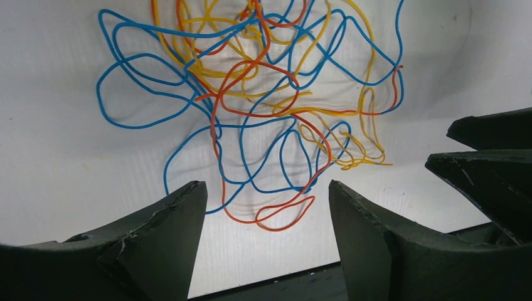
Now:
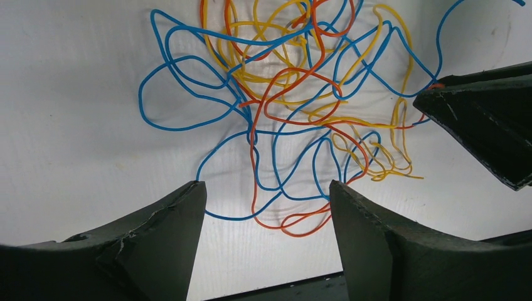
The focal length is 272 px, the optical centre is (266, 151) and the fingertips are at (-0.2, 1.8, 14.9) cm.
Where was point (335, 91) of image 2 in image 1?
[291, 82]
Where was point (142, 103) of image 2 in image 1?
[102, 102]
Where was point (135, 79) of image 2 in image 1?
[93, 80]
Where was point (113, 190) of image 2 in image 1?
[81, 191]
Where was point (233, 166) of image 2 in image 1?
[201, 161]
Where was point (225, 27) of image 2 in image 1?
[178, 23]
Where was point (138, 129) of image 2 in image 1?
[101, 129]
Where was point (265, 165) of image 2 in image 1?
[234, 160]
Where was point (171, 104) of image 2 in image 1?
[131, 102]
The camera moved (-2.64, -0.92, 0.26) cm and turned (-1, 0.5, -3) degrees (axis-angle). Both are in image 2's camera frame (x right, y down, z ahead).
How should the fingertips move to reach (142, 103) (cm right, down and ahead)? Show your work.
In image 1: (102, 102)
Lens distortion: small
Corrected for the turn = (102, 102) rotated by (1, -0.5, 3) degrees = (101, 88)
Disparity in x = 101 - 142 = -41 px
Pixels from centre = 101 - 266 = -165 px
Depth = (focal length * move right - pixels from centre * move ahead) / disparity = (272 * (-2.64) - (-165) * 0.26) / (-41) = (-718.08 - (-42.9)) / (-41) = -675.18 / (-41) = 16.5 cm
Right of the camera = (x - centre x) * depth / focal length = (142 - 266) * 16.5 / 272 = -7.5 cm
Down from the camera = (y - centre y) * depth / focal length = (103 - 151) * 16.5 / 272 = -2.9 cm
Offset = (right, down, depth) - fingertips = (-7.5, -2.9, 16.5) - (-0.2, 1.8, 14.9) = (-7.3, -4.7, 1.6) cm
Is that point where the fingertips would close? no
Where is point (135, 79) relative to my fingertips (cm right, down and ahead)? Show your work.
In image 1: (93, 80)
Lens distortion: small
Corrected for the turn = (93, 80) rotated by (1, -0.5, 3) degrees = (93, 65)
Disparity in x = 93 - 135 = -42 px
Pixels from centre = 93 - 266 = -173 px
Depth = (focal length * move right - pixels from centre * move ahead) / disparity = (272 * (-2.64) - (-173) * 0.26) / (-42) = (-718.08 - (-44.98)) / (-42) = -673.1 / (-42) = 16.0 cm
Right of the camera = (x - centre x) * depth / focal length = (135 - 266) * 16.0 / 272 = -7.7 cm
Down from the camera = (y - centre y) * depth / focal length = (79 - 151) * 16.0 / 272 = -4.2 cm
Offset = (right, down, depth) - fingertips = (-7.7, -4.2, 16.0) - (-0.2, 1.8, 14.9) = (-7.5, -6.0, 1.1) cm
Is that point where the fingertips would close? no
